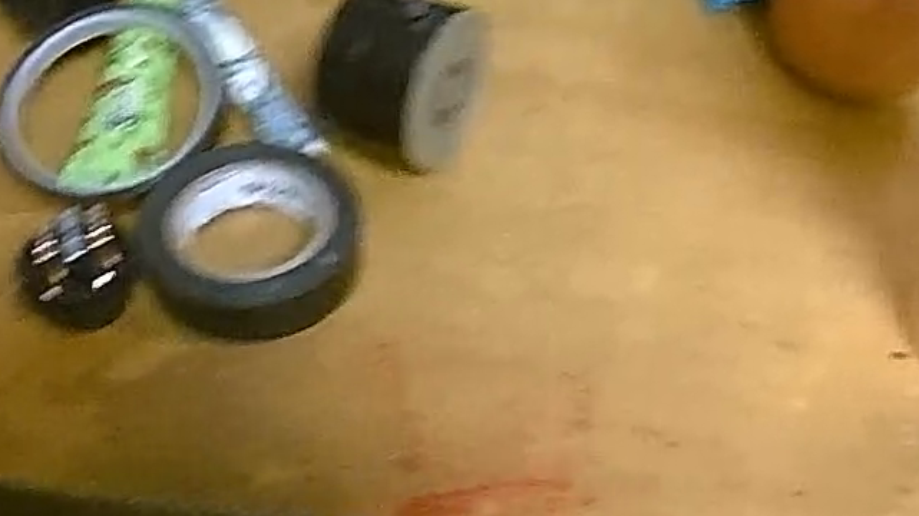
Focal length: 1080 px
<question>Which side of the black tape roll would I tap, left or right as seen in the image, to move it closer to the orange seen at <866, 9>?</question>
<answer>Left</answer>
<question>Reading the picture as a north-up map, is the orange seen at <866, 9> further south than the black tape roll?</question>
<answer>No</answer>
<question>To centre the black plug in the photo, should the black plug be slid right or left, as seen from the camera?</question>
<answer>Right</answer>
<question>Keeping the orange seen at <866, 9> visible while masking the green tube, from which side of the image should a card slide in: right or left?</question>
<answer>Left</answer>
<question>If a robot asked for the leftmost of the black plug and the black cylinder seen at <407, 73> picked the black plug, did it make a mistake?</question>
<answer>No</answer>
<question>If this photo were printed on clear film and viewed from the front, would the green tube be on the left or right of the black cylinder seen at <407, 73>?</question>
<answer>Left</answer>
